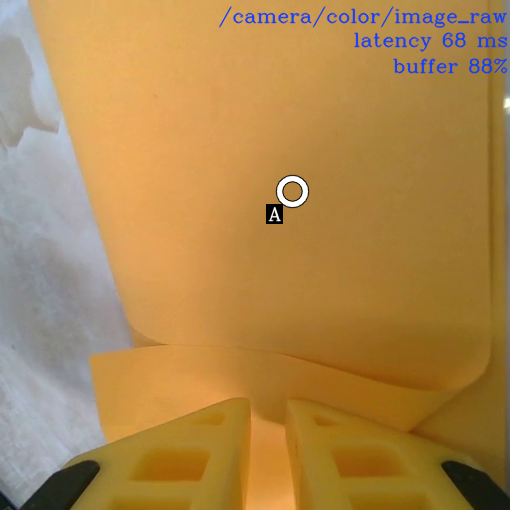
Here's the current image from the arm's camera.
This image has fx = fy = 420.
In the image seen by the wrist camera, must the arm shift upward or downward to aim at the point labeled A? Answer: Go up to aim at the point labeled A.
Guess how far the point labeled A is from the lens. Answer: That's 2.8 inches.
